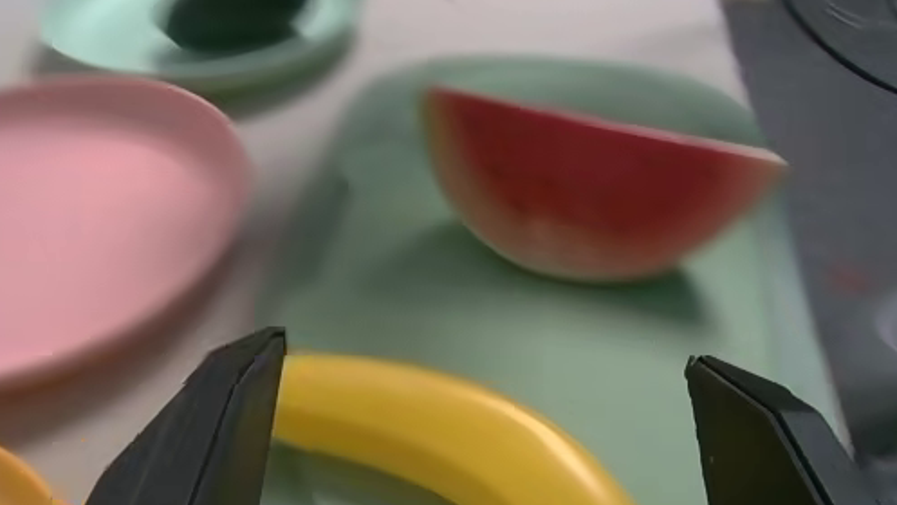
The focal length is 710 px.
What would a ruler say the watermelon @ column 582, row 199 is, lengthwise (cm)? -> The maximum extent of the watermelon @ column 582, row 199 is roughly 10.4 cm.
